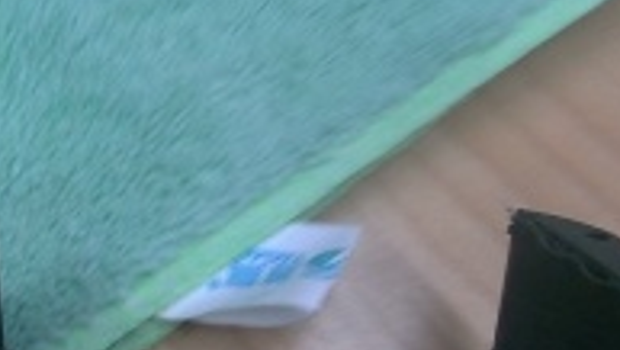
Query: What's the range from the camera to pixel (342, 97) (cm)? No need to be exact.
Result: 13
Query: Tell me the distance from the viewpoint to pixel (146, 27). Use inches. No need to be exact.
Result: 5
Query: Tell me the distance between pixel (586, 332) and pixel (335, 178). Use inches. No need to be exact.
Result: 2
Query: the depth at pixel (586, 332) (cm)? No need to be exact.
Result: 8
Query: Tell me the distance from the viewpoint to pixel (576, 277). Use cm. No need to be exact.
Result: 8
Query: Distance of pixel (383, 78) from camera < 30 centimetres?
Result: Yes.
